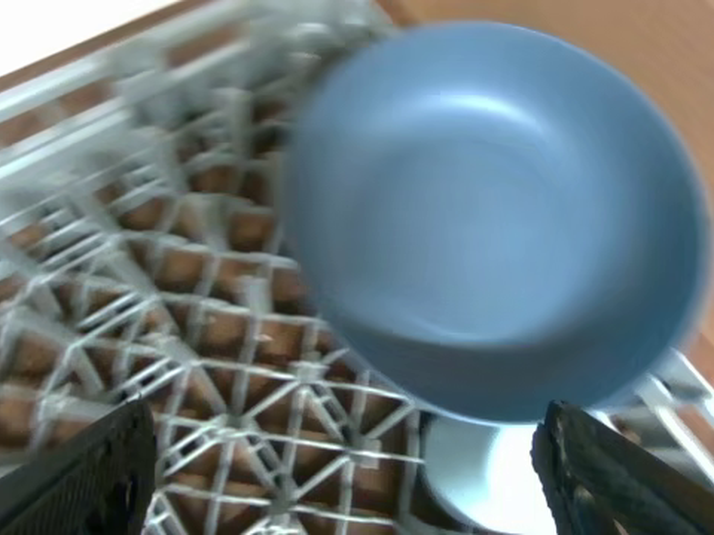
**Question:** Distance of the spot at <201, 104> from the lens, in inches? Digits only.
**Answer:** 13.8

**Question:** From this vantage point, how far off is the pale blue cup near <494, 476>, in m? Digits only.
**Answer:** 0.272

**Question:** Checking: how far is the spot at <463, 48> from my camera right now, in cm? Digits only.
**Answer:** 27.7

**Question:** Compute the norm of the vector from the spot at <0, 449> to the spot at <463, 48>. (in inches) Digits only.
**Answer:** 14.1

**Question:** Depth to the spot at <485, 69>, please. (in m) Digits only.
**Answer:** 0.283

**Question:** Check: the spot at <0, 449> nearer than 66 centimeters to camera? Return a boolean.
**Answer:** true

